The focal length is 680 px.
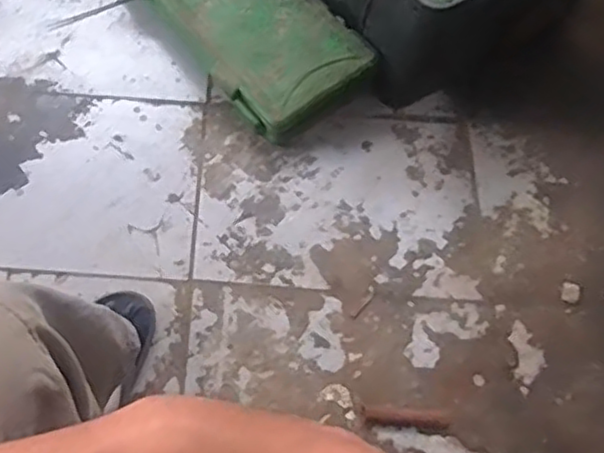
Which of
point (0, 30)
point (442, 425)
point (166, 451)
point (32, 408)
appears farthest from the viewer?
point (0, 30)

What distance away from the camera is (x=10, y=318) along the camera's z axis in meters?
0.373

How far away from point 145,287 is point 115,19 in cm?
49.8

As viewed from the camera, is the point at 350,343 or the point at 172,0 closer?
the point at 350,343

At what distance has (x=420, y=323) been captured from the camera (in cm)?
94.2

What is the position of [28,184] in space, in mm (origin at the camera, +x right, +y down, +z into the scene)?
(-400, -61, 955)

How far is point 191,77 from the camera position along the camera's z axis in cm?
107.8

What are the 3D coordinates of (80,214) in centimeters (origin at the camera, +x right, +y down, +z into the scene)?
(-31.7, -1.7, 94.8)

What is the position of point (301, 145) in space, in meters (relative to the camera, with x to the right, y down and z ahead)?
(-0.003, -0.123, 1.042)

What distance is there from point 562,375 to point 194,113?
0.625 meters

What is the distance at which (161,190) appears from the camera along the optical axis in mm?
981

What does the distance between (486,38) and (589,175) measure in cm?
25.5

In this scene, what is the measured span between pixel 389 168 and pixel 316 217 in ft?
0.468

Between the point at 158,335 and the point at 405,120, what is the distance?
0.506m

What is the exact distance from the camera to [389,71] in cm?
103.1

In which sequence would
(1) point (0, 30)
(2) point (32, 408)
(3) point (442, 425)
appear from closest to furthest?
(2) point (32, 408) → (3) point (442, 425) → (1) point (0, 30)

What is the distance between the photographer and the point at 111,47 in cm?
109.3

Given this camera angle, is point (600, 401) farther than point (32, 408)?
Yes

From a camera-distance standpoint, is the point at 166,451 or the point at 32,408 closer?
the point at 166,451

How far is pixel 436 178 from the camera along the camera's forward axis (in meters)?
1.051

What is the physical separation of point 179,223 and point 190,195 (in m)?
0.049

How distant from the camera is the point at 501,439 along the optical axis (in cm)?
88.5

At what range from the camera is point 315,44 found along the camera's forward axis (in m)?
1.027
